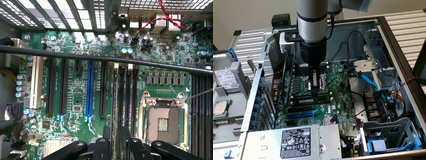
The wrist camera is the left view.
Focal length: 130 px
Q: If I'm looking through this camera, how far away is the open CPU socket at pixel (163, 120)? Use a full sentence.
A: Looking through the camera, the open CPU socket at pixel (163, 120) is about 8.0 inches away.
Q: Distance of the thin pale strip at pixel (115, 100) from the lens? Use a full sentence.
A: The distance between the lens and the thin pale strip at pixel (115, 100) is 8.0 inches.
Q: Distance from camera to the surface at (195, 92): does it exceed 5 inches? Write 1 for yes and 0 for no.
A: 1
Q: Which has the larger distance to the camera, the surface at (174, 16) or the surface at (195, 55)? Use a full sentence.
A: Between the surface at (174, 16) and the surface at (195, 55), the object deeper in the scene is the surface at (195, 55).
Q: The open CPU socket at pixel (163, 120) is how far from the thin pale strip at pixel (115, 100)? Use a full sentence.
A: The direct distance between the thin pale strip at pixel (115, 100) and the open CPU socket at pixel (163, 120) works out to 3.2 inches.
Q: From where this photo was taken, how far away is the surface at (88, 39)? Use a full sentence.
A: The surface at (88, 39) sits 8.3 inches from the camera.
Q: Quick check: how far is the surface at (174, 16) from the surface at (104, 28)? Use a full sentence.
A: The actual distance between the surface at (174, 16) and the surface at (104, 28) is close to 3.9 inches.
